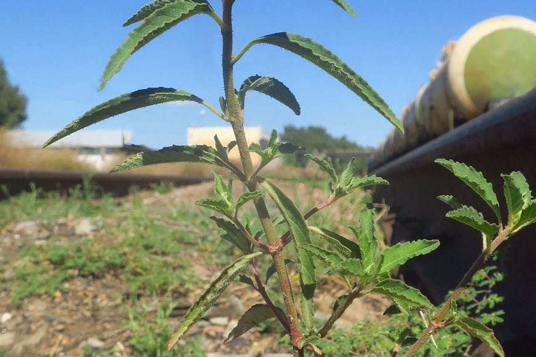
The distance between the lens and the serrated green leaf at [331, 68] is 29 cm.
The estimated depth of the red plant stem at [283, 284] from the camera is 31 cm.
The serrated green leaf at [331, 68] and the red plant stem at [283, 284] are 7 cm apart.
